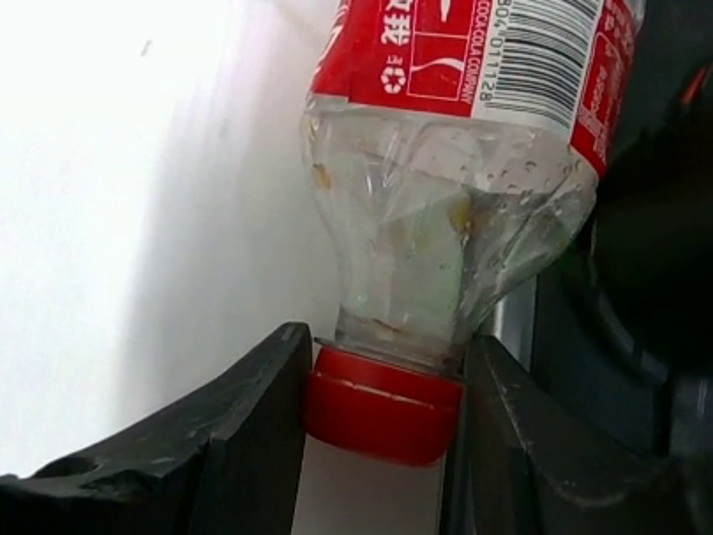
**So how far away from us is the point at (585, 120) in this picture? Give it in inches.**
About 4.9 in

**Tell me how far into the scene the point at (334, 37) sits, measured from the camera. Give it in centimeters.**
About 13.7 cm

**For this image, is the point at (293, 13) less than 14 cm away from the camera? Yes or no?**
No

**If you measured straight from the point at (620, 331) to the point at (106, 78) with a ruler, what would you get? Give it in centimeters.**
About 12.9 cm

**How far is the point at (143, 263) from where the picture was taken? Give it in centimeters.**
About 15.3 cm

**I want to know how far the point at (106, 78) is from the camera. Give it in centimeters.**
About 16.1 cm

